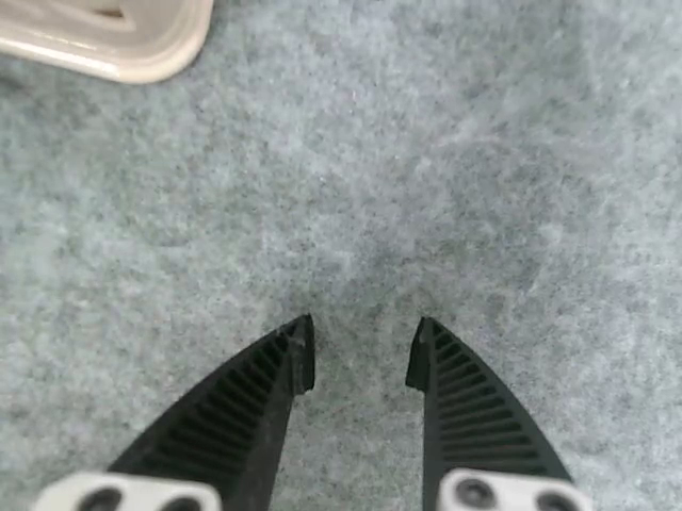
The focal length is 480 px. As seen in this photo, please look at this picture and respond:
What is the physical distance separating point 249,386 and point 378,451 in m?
0.058

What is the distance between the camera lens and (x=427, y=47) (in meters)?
0.131

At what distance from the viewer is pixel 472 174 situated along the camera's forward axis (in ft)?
0.444

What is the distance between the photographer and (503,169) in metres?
0.137

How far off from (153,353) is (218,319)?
18 mm

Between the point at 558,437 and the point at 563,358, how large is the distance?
0.079 feet

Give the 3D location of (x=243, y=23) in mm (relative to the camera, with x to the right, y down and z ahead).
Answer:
(-24, -57, 123)

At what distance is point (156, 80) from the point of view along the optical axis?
120mm

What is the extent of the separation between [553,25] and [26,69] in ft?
0.452

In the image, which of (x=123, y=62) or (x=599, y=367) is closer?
(x=123, y=62)

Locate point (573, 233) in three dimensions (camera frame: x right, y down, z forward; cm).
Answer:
(6.9, -0.5, 14.2)

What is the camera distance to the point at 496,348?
0.141 meters

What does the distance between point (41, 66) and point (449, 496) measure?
0.127m

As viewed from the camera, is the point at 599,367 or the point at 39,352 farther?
the point at 599,367

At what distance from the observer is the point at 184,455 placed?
0.079 meters

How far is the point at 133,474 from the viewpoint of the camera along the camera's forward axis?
0.074 metres

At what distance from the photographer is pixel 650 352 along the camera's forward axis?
0.493 ft

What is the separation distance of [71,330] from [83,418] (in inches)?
0.91

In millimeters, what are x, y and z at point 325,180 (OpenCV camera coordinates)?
(-3, -19, 129)

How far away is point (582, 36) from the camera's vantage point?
0.138 metres
